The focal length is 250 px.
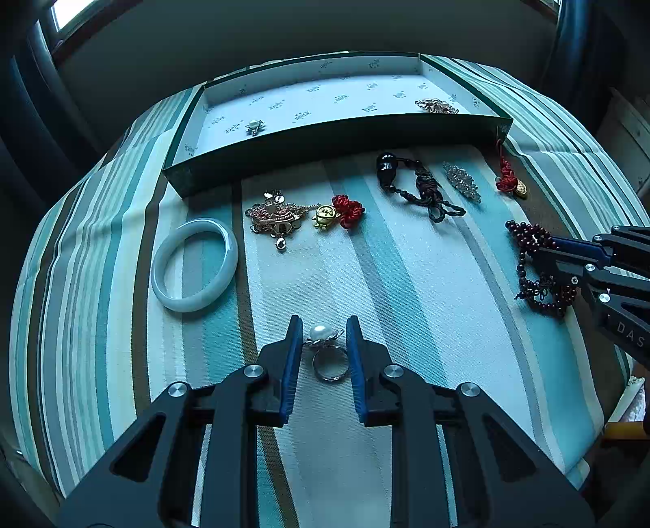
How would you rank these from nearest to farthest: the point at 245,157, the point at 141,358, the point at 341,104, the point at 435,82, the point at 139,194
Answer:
1. the point at 141,358
2. the point at 245,157
3. the point at 139,194
4. the point at 341,104
5. the point at 435,82

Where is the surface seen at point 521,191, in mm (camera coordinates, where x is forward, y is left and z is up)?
(159, -170, 62)

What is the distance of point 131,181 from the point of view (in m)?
0.217

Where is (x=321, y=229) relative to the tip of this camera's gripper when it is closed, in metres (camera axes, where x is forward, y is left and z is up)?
(0.028, 0.002, 0.056)

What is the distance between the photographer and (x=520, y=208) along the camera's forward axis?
0.512ft

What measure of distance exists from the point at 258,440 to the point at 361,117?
0.214 meters

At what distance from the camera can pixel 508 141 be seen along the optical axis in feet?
0.649

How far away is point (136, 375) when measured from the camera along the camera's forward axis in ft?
0.390

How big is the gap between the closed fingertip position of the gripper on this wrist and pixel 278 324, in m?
0.025

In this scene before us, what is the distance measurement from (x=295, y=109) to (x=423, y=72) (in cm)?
22.4

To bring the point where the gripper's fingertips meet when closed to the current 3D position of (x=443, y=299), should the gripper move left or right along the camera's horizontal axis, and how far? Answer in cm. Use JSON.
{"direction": "right", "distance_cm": 6.8}

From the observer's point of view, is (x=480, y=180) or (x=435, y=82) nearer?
(x=480, y=180)

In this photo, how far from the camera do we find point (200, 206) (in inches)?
7.08

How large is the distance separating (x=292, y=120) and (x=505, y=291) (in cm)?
24.1

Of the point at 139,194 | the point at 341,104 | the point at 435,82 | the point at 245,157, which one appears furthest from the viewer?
the point at 435,82

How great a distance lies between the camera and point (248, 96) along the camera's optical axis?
0.275 metres

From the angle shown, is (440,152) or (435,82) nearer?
(440,152)

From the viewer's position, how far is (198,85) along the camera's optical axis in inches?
15.43

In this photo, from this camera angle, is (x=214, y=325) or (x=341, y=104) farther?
(x=341, y=104)

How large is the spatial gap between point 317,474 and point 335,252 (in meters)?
0.127

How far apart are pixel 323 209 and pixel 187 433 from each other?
5.58 inches

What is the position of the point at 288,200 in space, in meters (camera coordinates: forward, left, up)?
(0.173, 0.026, 0.044)

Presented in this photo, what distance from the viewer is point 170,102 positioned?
37.2 cm

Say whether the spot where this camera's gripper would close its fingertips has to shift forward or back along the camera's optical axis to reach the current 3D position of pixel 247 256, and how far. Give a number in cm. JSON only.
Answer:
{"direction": "forward", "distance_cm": 2.3}

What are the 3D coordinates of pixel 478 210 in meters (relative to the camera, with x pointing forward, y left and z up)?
(0.158, -0.115, 0.039)

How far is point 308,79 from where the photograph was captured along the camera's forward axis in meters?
0.282

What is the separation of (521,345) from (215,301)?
18.9 cm
